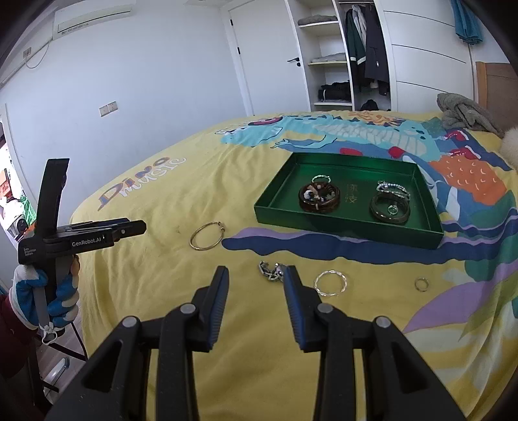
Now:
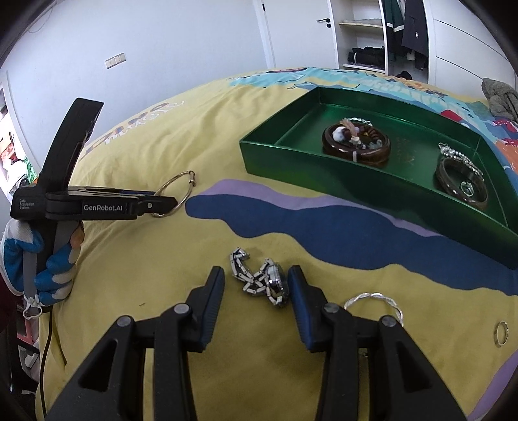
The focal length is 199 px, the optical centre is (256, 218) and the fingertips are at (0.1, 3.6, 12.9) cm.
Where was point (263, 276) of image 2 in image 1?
[276, 271]
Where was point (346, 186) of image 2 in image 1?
[313, 224]
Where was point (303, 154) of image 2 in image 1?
[289, 211]
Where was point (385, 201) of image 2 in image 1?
[334, 229]
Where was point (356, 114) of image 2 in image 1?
[320, 171]
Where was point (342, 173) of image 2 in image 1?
[310, 219]
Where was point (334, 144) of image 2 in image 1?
[305, 200]
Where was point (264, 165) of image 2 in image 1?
[267, 218]
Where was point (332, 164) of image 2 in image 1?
[304, 215]
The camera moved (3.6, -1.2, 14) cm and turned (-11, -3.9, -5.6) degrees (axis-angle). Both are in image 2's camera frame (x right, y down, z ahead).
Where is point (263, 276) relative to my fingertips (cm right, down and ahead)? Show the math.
Match in image 1: (276, 271)
Lens distortion: small
Without the rotation = (276, 271) rotated by (11, 3.9, 5.6) degrees = (286, 234)
Parallax in y = 234 - 276 = -42 px
Pixels from centre = 234 - 218 = 16 px
Depth = (focal length × move down - pixels from centre × move ahead) / parallax = (199 × (-1.2) - 16 × 14) / (-42) = (-238.8 - 224) / (-42) = -462.8 / (-42) = 11.0 cm
Right of the camera = (x - centre x) × depth / focal length = (263 - 256) × 11.0 / 199 = 0.4 cm
Down from the camera = (y - centre y) × depth / focal length = (276 - 218) × 11.0 / 199 = 3.2 cm
From the fingertips = (right, down, depth) - fingertips = (0.4, 3.2, 11.0) - (0.1, 3.6, 12.9) = (0.3, -0.4, -1.9) cm
Is that point where the fingertips would close? yes
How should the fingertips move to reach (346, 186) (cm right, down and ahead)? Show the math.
Match in image 1: (313, 224)
Lens distortion: too large to triangulate
Depth by eye ≈ 13.2 cm
Right of the camera ≈ 6.5 cm
Down from the camera ≈ -2.3 cm
From the fingertips = (right, down, depth) - fingertips = (6.5, -2.3, 13.2) - (0.1, 3.6, 12.9) = (6.4, -5.9, 0.3) cm
Is that point where the fingertips would close? no
